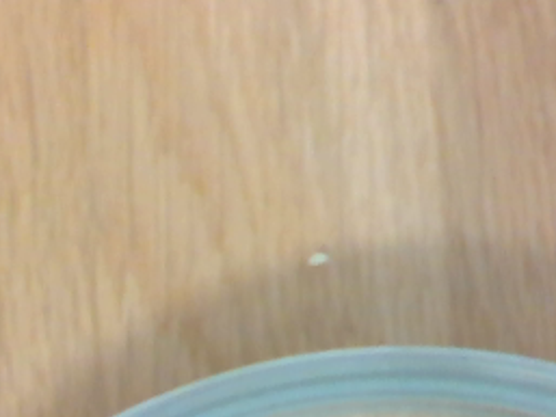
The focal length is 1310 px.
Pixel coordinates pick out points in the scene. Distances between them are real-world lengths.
point-to-point distance the spot at (221, 204)–the spot at (418, 117) ... 2.7 cm
depth to the spot at (477, 284) ... 16.3 cm
depth to the spot at (63, 143) ... 16.5 cm
depth at the spot at (299, 50) ... 16.8 cm
the spot at (178, 87) ↔ the spot at (33, 292) distance ... 3.2 cm
the spot at (33, 292) camera range ... 16.2 cm
the spot at (63, 143) ↔ the spot at (299, 50) distance ... 3.2 cm
range to the spot at (178, 87) ... 16.7 cm
